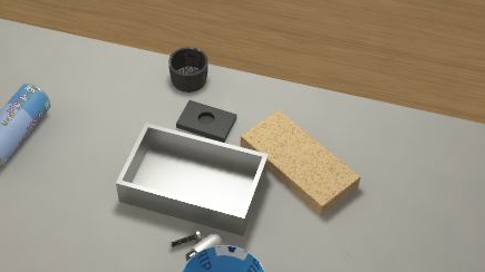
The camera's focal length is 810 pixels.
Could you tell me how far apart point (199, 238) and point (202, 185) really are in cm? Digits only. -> 10
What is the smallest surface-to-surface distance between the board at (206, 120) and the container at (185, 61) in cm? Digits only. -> 2
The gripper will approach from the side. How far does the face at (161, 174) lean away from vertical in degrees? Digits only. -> 90
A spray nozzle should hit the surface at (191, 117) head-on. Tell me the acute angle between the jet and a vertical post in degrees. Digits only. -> 0
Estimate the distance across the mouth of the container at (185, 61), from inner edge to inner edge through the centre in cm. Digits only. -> 5
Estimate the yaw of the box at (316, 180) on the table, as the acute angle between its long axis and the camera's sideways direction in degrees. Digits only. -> 48
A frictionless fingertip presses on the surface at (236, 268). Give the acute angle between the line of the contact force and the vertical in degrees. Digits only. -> 59
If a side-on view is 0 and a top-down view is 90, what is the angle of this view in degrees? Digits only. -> 51
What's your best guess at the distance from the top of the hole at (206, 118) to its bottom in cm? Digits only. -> 1
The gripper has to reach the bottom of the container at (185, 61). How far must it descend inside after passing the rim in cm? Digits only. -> 4
